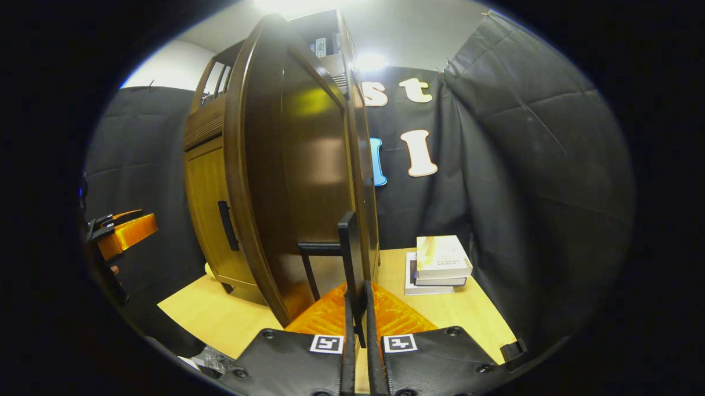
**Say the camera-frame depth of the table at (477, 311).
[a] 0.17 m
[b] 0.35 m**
[b]

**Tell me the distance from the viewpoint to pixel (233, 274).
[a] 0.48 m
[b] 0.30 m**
[a]

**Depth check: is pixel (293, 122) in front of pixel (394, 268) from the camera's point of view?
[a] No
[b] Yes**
[b]

